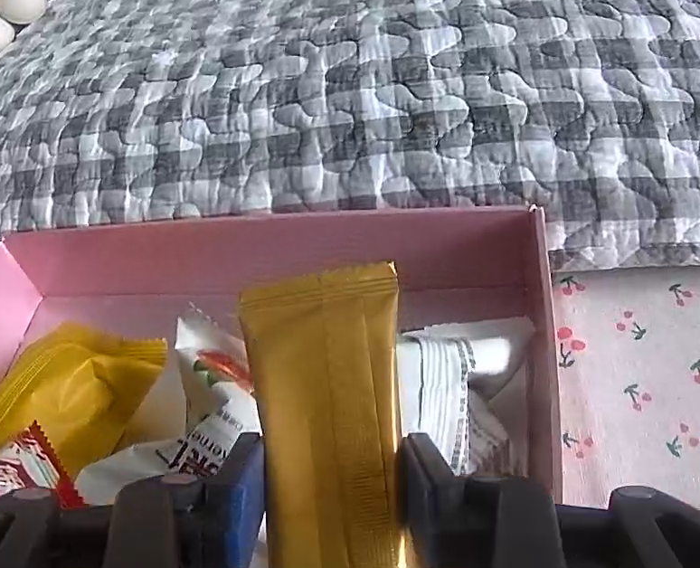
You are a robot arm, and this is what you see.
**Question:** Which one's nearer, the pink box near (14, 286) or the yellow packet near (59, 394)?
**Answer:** yellow packet

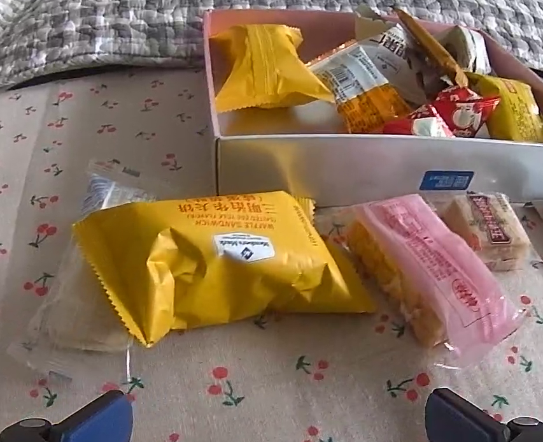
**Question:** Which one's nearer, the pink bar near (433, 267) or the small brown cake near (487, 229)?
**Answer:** pink bar

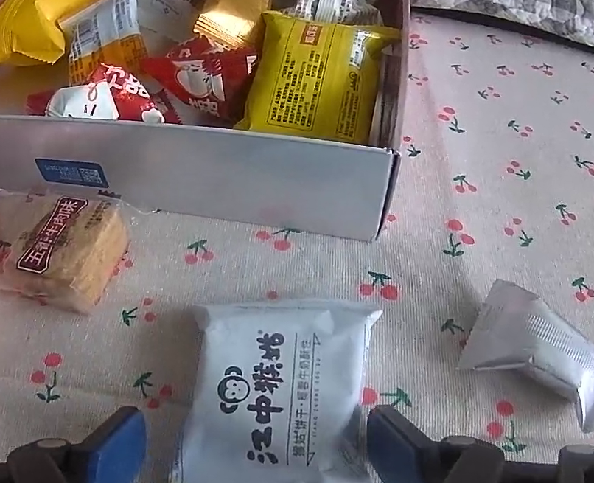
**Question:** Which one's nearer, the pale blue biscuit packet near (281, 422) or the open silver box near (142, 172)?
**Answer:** pale blue biscuit packet

